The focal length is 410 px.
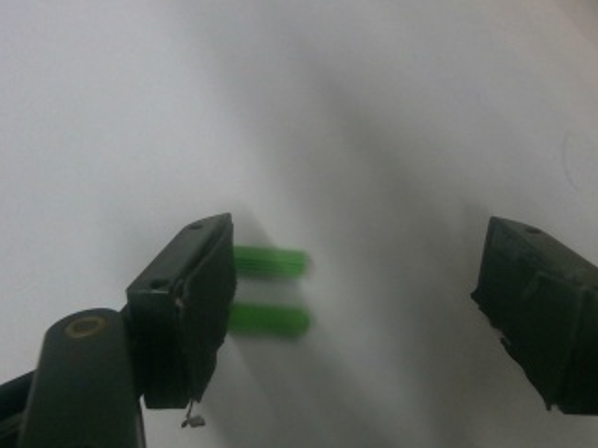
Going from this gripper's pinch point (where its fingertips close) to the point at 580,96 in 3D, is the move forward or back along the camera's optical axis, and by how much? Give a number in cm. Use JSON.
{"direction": "forward", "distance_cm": 1.9}

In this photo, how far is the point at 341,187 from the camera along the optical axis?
11.9 cm

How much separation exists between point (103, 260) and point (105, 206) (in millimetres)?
15

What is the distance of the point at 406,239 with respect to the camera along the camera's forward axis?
116mm

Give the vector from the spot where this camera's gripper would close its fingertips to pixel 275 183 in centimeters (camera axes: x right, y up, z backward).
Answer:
(-2.0, 1.8, -0.6)

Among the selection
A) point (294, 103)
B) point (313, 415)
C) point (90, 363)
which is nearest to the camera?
point (90, 363)

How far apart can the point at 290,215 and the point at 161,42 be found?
2.69 inches

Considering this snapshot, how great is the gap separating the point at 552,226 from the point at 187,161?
0.110 meters

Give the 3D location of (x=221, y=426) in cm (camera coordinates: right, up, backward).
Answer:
(-1.9, -5.1, -10.2)

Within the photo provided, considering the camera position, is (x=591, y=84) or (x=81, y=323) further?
(x=591, y=84)

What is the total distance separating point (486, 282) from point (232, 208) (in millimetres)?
72

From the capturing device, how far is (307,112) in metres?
0.124

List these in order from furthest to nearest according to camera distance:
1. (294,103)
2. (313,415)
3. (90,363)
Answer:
1. (294,103)
2. (313,415)
3. (90,363)

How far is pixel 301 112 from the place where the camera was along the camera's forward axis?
0.124 m

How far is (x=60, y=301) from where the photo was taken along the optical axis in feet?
0.351

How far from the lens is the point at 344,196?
0.118m

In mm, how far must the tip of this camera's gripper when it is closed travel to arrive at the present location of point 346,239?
4

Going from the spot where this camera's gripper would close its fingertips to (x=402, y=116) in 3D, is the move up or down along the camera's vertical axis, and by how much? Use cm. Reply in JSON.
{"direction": "up", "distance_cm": 4.0}

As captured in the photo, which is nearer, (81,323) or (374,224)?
(81,323)

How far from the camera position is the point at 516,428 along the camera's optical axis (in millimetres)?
105

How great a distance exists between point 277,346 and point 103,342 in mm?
52

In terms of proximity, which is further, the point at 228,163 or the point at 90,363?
the point at 228,163

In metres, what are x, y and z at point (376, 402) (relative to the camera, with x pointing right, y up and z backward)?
(0.020, -0.047, -0.105)

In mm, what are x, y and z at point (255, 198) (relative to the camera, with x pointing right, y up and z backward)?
(-12, 7, -117)

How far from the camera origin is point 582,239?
11.9cm

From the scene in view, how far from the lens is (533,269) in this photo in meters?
0.075

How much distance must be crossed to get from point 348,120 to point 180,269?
7.5cm
